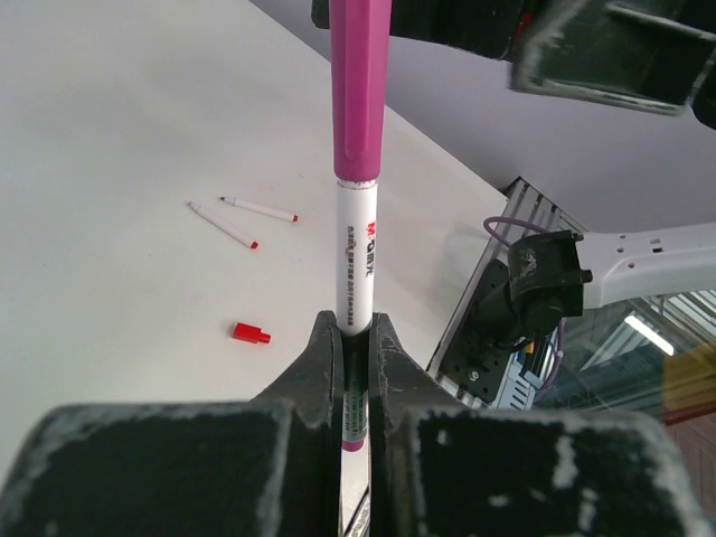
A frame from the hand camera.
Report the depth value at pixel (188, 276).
41.9 centimeters

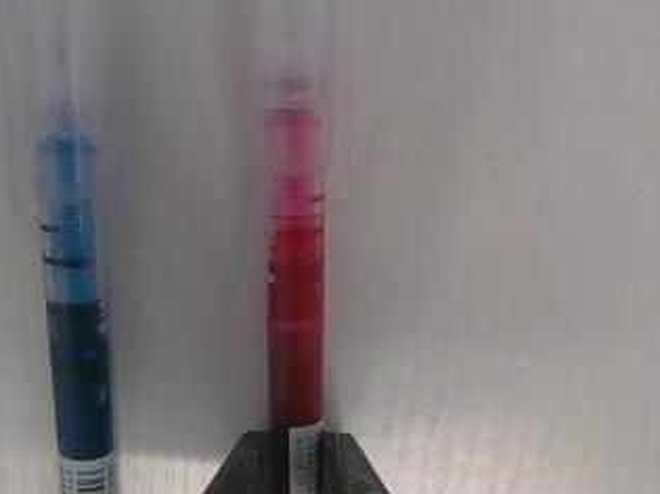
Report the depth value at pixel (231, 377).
14.2 centimeters

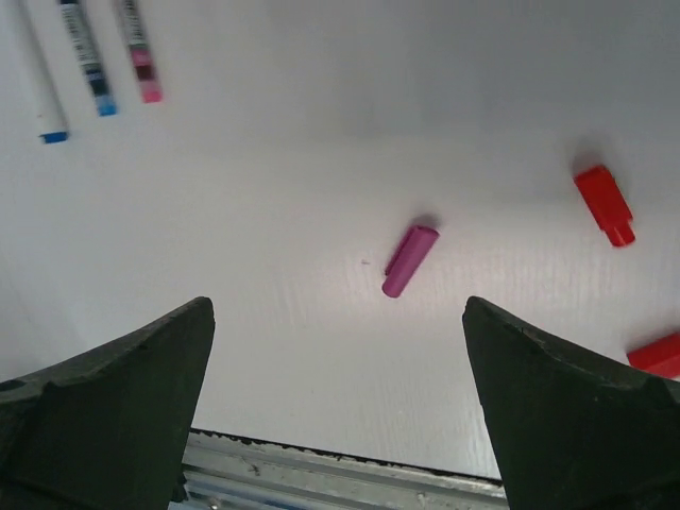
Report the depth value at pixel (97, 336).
33.5 centimeters

